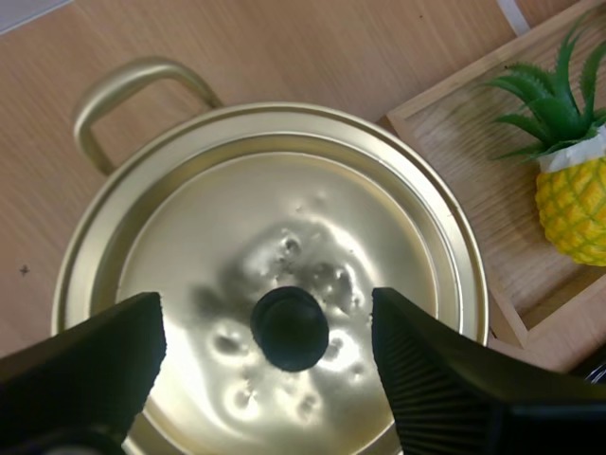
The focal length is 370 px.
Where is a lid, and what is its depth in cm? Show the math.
Location: (253, 199)
Endpoints: (60, 277), (483, 280)
Apparent size = √((483 - 60)² + (280 - 277)²) = 423 px
Actual size ≈ 16.7 cm
Distance from the camera = focal length · actual size / apparent size = 370 · 16.7 / 423 = 14.6 cm
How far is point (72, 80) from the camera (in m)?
0.206
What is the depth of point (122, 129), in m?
0.209
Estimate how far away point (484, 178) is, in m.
0.234
